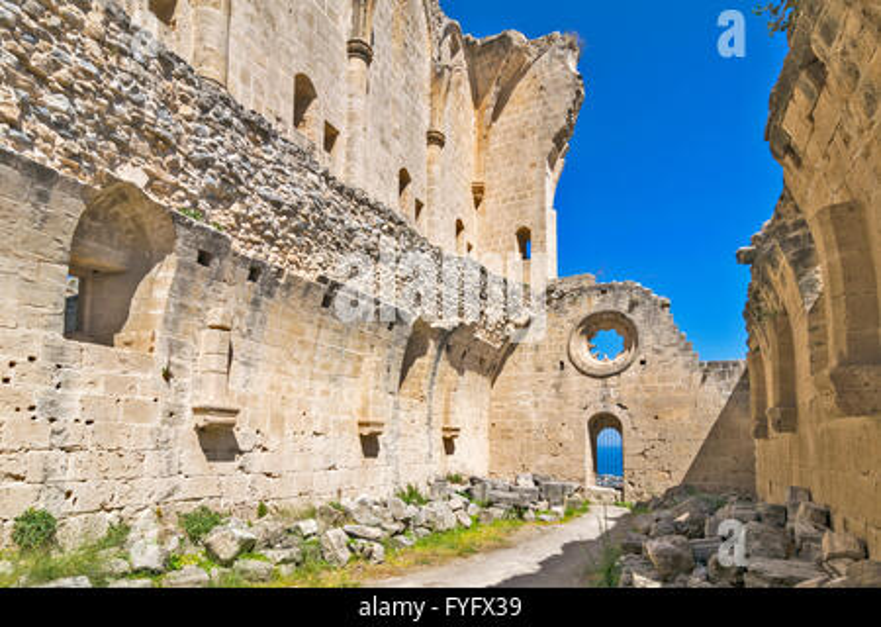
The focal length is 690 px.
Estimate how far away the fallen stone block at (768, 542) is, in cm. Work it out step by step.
Edges: (747, 540), (790, 540)
Physical size ~ 33.0 cm
Apparent size = 790 - 747 = 43 px
Distance from the camera = focal length * physical size / apparent size = 690 * 33.0 / 43 = 529.5 cm
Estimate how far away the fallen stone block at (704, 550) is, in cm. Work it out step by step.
Edges: (689, 542), (720, 542)
Physical size ~ 27.5 cm
Apparent size = 720 - 689 = 31 px
Distance from the camera = focal length * physical size / apparent size = 690 * 27.5 / 31 = 612.1 cm
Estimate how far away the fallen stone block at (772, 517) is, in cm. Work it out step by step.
Edges: (757, 515), (787, 515)
Physical size ~ 28.2 cm
Apparent size = 787 - 757 = 30 px
Distance from the camera = focal length * physical size / apparent size = 690 * 28.2 / 30 = 648.6 cm
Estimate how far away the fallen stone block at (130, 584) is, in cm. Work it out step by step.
Edges: (109, 583), (153, 583)
Physical size ~ 35.4 cm
Apparent size = 153 - 109 = 44 px
Distance from the camera = focal length * physical size / apparent size = 690 * 35.4 / 44 = 555.1 cm
